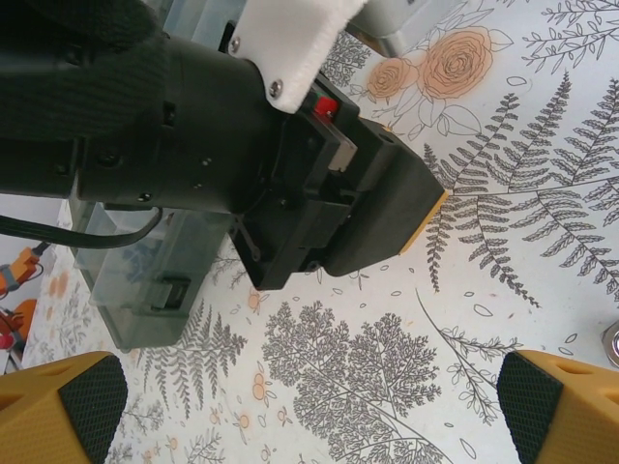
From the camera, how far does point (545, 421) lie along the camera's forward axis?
0.253 feet

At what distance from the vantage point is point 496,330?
0.541 ft

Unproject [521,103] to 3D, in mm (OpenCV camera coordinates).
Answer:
(98, -59, 176)

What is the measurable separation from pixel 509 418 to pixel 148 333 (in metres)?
0.267

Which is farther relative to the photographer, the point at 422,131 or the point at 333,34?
the point at 422,131

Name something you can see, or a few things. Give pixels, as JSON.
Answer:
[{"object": "box", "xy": [135, 291]}]

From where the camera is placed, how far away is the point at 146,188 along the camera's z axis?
113 millimetres

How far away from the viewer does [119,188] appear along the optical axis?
4.28 inches

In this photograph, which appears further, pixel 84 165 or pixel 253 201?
pixel 253 201

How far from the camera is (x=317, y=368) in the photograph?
0.732ft

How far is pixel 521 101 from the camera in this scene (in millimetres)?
176

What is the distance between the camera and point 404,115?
0.713ft

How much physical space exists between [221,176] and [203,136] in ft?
0.048

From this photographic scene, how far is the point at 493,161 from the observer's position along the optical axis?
0.590 ft

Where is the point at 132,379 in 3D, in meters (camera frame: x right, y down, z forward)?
(-0.171, 0.142, 0.362)

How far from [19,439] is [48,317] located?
0.606m

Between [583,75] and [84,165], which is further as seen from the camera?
[583,75]

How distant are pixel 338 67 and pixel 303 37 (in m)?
0.165
